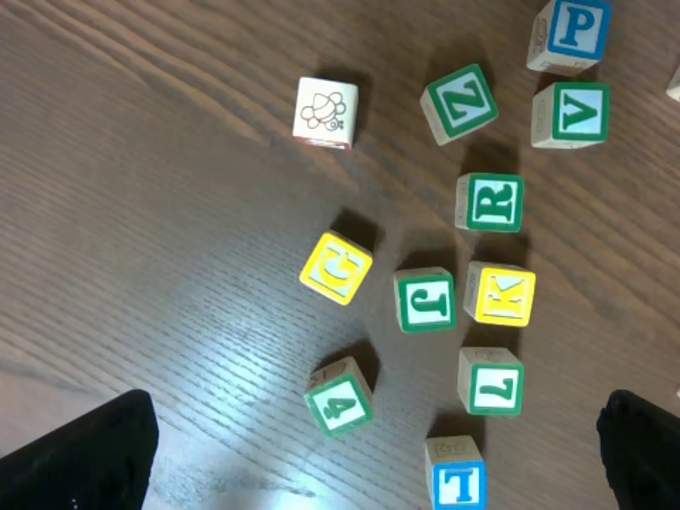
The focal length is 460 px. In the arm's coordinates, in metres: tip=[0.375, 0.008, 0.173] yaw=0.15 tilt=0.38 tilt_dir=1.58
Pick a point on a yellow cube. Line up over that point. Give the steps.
Yellow cube: pixel (337, 264)
Where the gripper would land: (356, 296)
Gap right in the picture ≈ -0.011 m
Gap up in the picture ≈ 0.017 m
Picture right, in the arm's axes = (cos(yaw), sin(yaw)) = (cos(0.15), sin(0.15)) = (0.989, 0.149)
Picture up, in the arm's axes = (-sin(yaw), cos(yaw)) = (-0.149, 0.989)
Move = gap right · picture right + gap up · picture up = -0.011 · (0.989, 0.149) + 0.017 · (-0.149, 0.989) = (-0.013, 0.015) m
New position = tip + move = (0.375, 0.008) + (-0.013, 0.015) = (0.362, 0.023) m
Distance to move = √((-0.013)² + 0.015²) = 0.01985 m
Lined up before the move (within 0.02 m)? 0.01985 < 0.02, so yes
